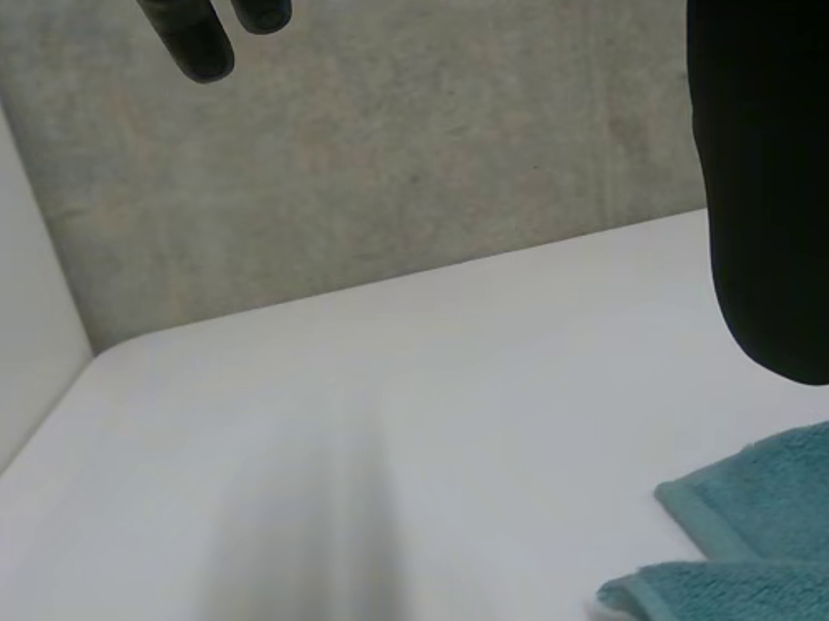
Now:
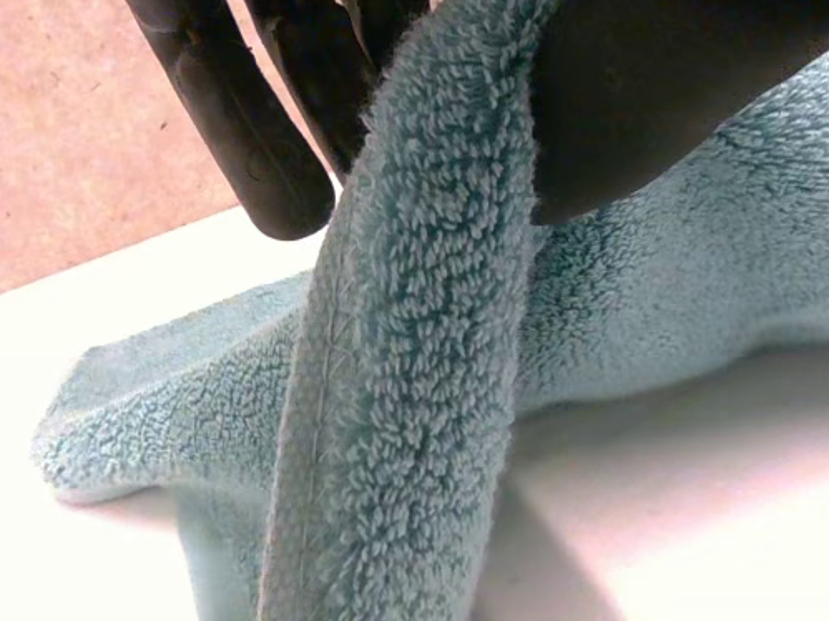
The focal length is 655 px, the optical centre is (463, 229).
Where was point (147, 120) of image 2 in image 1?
[402, 173]
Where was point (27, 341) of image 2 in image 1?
[296, 373]
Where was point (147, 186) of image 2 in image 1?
[389, 232]
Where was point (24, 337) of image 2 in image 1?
[292, 368]
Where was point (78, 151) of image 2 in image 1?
[340, 194]
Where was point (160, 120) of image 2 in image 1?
[413, 174]
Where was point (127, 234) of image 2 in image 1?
[364, 272]
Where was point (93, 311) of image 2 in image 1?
[349, 354]
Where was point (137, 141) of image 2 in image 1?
[389, 191]
